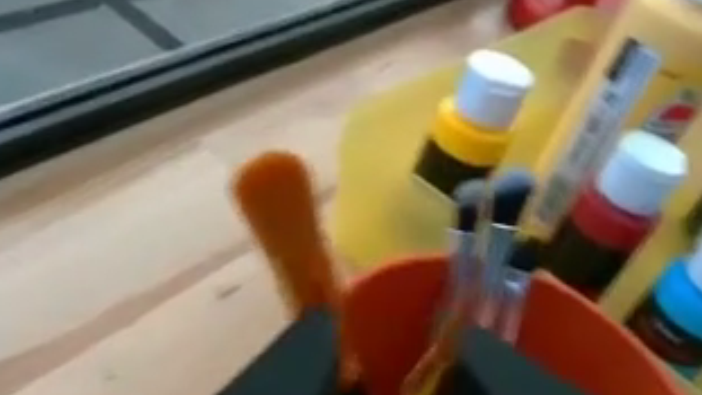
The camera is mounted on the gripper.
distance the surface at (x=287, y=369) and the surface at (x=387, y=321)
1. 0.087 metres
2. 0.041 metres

1

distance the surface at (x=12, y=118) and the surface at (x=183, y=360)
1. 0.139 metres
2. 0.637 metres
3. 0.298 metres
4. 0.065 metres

1

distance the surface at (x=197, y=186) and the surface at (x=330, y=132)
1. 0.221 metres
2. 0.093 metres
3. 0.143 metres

2

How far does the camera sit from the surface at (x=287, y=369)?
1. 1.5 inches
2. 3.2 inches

2

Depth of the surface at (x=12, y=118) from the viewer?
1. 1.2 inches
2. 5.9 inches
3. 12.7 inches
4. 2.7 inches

3

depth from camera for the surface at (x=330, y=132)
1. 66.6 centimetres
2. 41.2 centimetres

2

